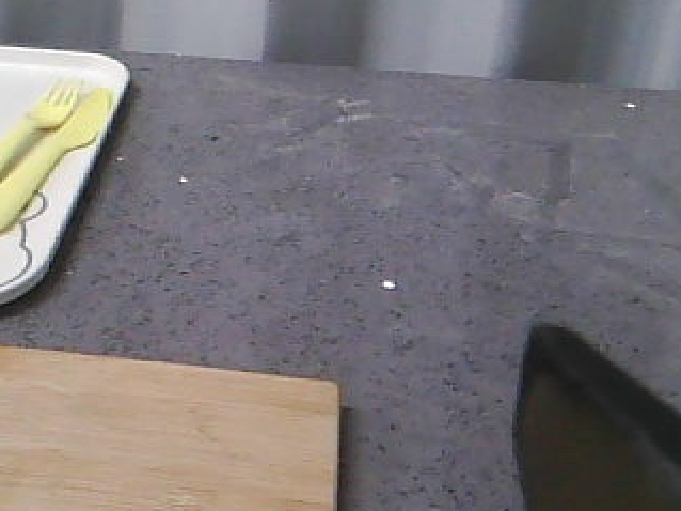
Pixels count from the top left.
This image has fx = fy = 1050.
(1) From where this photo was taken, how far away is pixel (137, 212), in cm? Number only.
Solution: 55.0
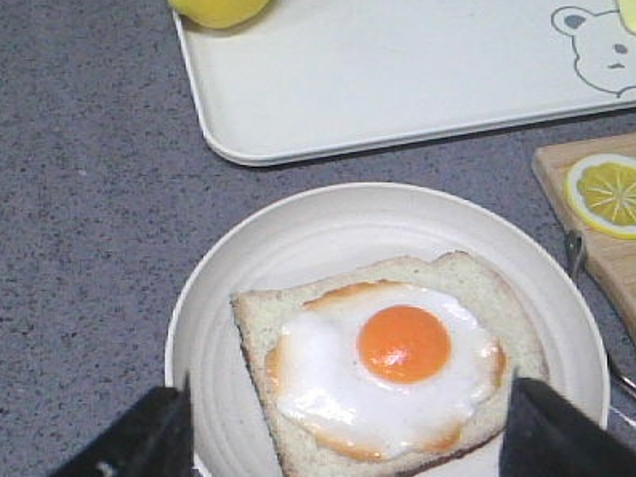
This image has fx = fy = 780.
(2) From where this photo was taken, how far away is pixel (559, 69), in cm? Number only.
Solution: 51.2
